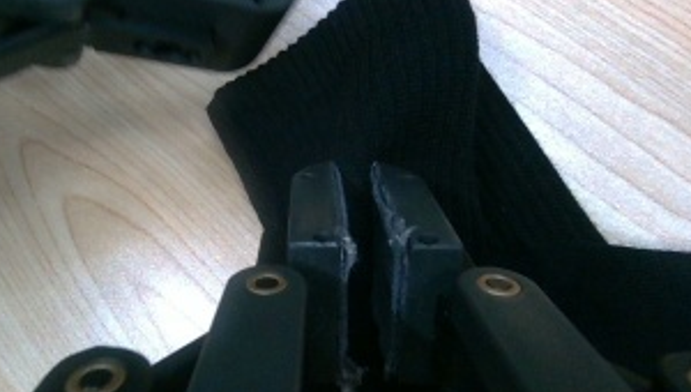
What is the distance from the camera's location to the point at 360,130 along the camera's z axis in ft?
0.38

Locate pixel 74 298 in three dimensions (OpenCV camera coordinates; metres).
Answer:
(-0.080, 0.030, 0.142)

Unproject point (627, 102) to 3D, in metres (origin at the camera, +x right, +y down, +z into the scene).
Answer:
(0.073, -0.024, 0.136)

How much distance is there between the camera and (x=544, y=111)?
138 mm

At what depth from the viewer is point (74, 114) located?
15.7cm

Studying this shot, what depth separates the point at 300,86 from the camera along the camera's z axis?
0.13 metres

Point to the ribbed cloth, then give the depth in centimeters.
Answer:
[404, 81], 11.2 centimeters

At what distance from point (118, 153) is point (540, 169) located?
0.12m

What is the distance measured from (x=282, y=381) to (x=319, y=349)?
0.03 m

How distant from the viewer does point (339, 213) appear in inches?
3.44

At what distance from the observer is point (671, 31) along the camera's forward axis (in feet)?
0.46

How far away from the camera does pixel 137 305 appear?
0.455ft

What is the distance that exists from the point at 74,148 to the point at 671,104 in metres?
0.17

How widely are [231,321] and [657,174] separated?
4.56 inches

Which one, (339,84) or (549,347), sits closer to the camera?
(549,347)

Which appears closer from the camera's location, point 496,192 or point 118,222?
point 496,192

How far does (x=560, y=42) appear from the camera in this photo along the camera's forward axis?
5.61 inches

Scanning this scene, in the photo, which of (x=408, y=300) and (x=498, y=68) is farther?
(x=498, y=68)
